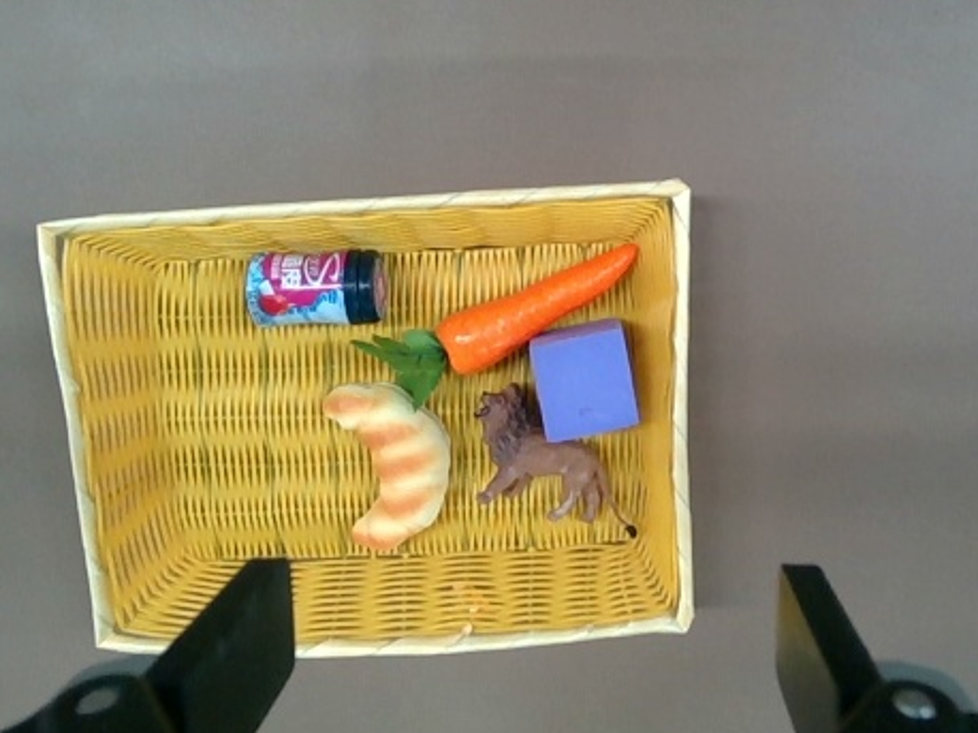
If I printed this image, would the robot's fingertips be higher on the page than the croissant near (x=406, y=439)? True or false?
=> false
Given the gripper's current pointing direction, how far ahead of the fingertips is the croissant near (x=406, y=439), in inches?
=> about 14.4 in
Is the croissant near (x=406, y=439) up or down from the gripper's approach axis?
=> down
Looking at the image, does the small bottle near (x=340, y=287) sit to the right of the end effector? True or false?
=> false
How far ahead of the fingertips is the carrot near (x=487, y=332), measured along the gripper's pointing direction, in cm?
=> about 36.7 cm
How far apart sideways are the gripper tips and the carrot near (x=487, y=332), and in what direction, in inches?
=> left 2.2 in
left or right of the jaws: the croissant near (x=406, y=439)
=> left
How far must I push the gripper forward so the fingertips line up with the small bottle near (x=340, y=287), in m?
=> about 0.350 m
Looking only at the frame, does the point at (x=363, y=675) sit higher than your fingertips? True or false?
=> false
